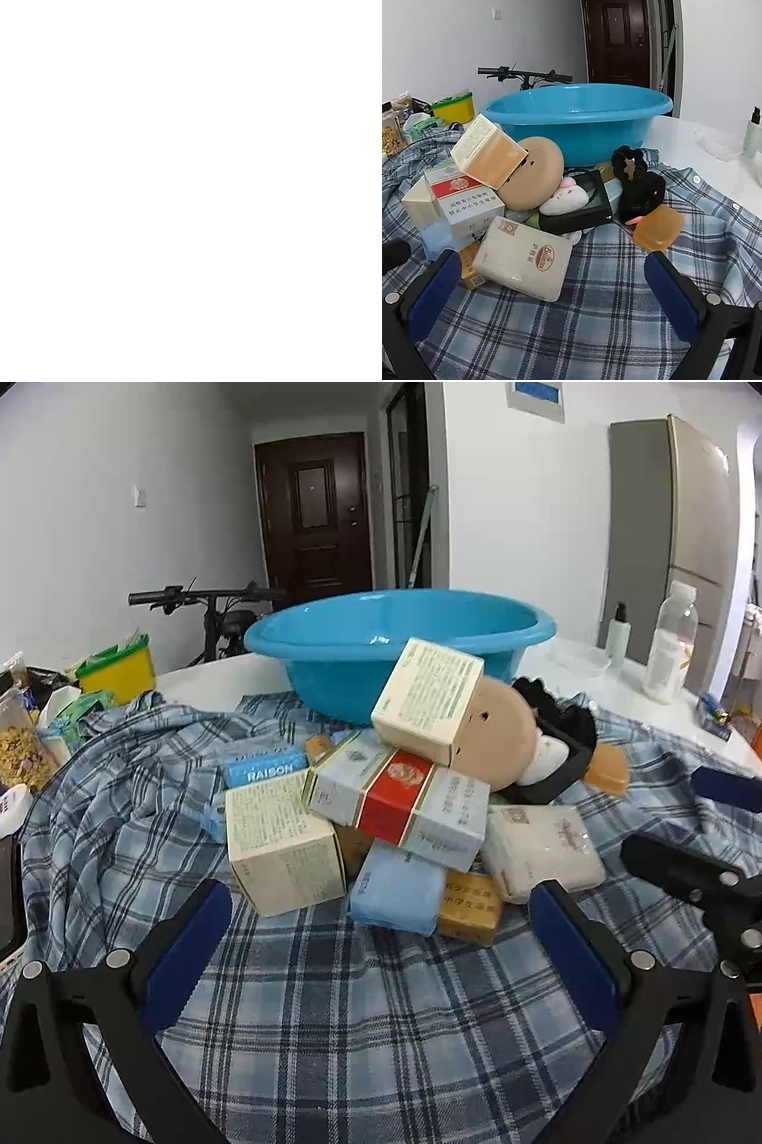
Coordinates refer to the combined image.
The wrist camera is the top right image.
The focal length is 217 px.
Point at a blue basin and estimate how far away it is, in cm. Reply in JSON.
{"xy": [580, 119], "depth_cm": 23.0}
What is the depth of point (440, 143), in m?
0.450
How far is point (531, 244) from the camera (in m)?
0.178
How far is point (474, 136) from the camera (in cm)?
18.6
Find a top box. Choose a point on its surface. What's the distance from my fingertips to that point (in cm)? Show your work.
Where the fingertips would meet: at (552, 249), depth ~ 12.9 cm
Top box: at (491, 151), depth ~ 18.5 cm
Forward = object depth - fingertip depth = 18.5 - 12.9 = 5.6 cm
Right of the fingertips ~ -5.4 cm
Down from the fingertips ~ -7.0 cm
Straight-line distance = sqrt(forward**2 + right**2 + down**2) = sqrt(5.6**2 + (-5.4)**2 + (-7.0)**2) = 10.5 cm
